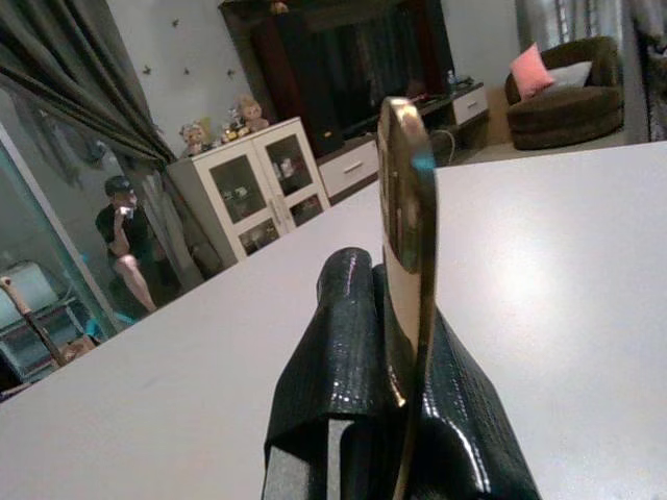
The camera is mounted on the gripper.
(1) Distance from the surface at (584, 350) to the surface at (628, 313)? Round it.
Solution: 6 centimetres
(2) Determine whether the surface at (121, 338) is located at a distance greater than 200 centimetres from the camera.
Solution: no
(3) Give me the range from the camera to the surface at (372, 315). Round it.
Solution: 8 centimetres
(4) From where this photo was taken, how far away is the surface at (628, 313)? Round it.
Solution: 32 centimetres
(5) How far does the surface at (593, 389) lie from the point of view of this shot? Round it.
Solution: 27 centimetres
